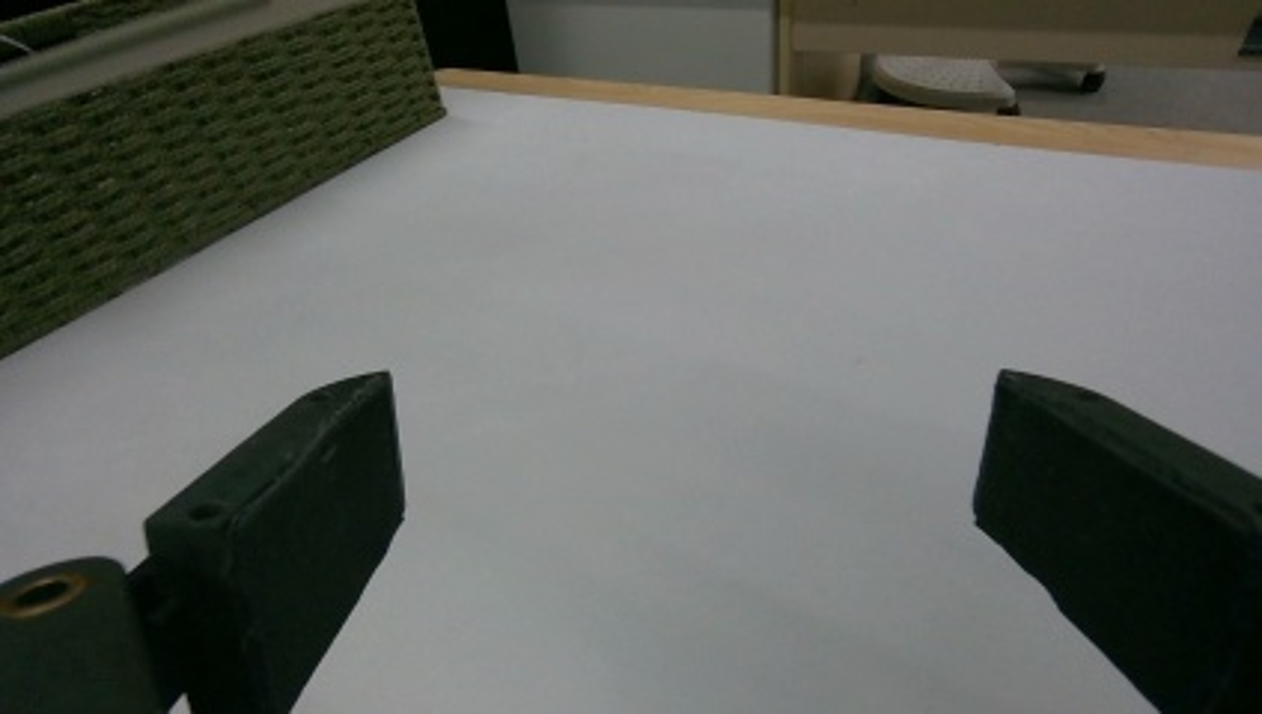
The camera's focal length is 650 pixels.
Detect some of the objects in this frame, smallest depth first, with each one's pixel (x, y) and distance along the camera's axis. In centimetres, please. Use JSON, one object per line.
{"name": "green woven basket", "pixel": [102, 188], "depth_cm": 36.8}
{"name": "office chair", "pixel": [927, 81], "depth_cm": 166.0}

